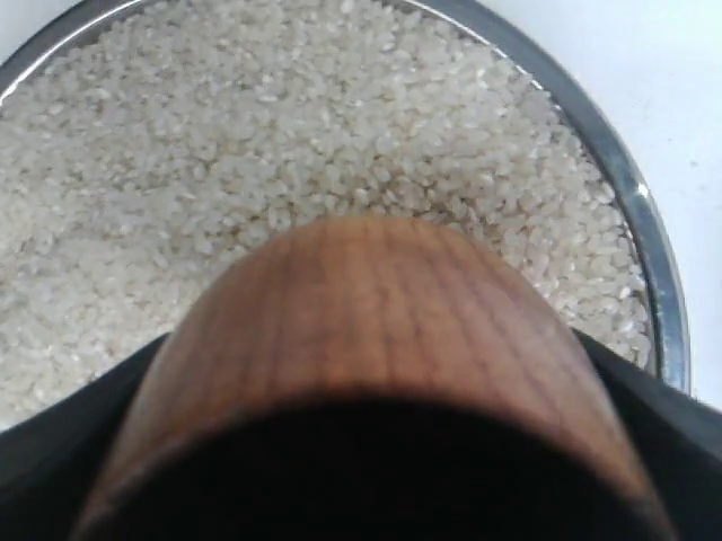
Q: Is the spot at pixel 146,85 nearer than 8 cm to the camera or not?
[A] Yes
[B] No
A: [B]
Q: Is the spot at pixel 419,168 nearer than 30 cm to the camera or not?
[A] No
[B] Yes
A: [B]
Q: Is the spot at pixel 141,23 nearer than 30 cm to the camera or not?
[A] Yes
[B] No
A: [A]
